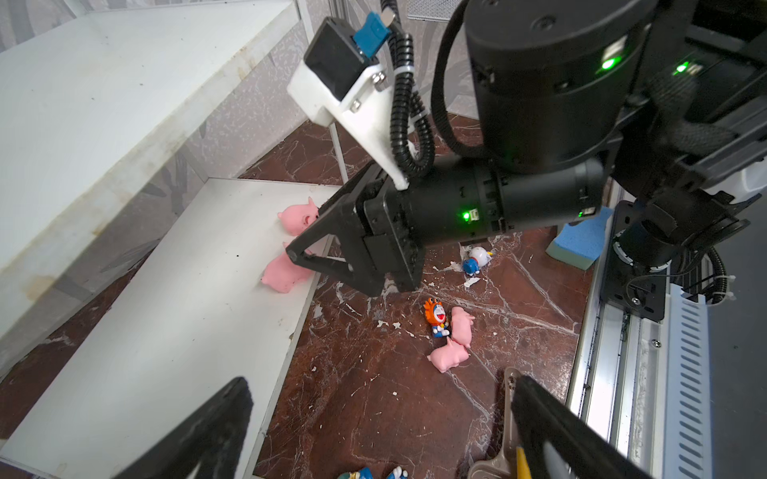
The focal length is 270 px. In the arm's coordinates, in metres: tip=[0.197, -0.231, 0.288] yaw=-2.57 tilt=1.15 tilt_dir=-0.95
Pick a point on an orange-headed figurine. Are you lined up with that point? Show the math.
Orange-headed figurine: at (436, 315)
Where the gripper would land if it went straight down: (405, 446)
Error right in the picture ≈ 0.051 m
Error up in the picture ≈ 0.134 m
Picture right, in the arm's axes = (cos(yaw), sin(yaw)) = (cos(-2.57), sin(-2.57)) = (-0.841, -0.541)
Picture up, in the arm's axes = (-sin(yaw), cos(yaw)) = (0.541, -0.841)
Move = error right * picture right + error up * picture up = 0.051 * (-0.841, -0.541) + 0.134 * (0.541, -0.841) = (0.030, -0.140) m
Goal = tip + move = (0.197, -0.231) + (0.030, -0.140) = (0.227, -0.371) m
Distance to move = sqrt(0.030^2 + (-0.140)^2) = 0.143 m
Lined up (within 0.02 m)? 0.143 >= 0.02, so no
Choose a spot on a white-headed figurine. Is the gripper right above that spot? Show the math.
White-headed figurine: at (477, 258)
Where the gripper would land if it went straight down: (405, 446)
Error right in the picture ≈ 0.126 m
Error up in the picture ≈ 0.218 m
Picture right, in the arm's axes = (cos(yaw), sin(yaw)) = (cos(-2.57), sin(-2.57)) = (-0.841, -0.541)
Picture up, in the arm's axes = (-sin(yaw), cos(yaw)) = (0.541, -0.841)
Move = error right * picture right + error up * picture up = 0.126 * (-0.841, -0.541) + 0.218 * (0.541, -0.841) = (0.012, -0.252) m
Goal = tip + move = (0.197, -0.231) + (0.012, -0.252) = (0.209, -0.483) m
Distance to move = sqrt(0.012^2 + (-0.252)^2) = 0.252 m
Lined up (within 0.02 m)? 0.252 >= 0.02, so no
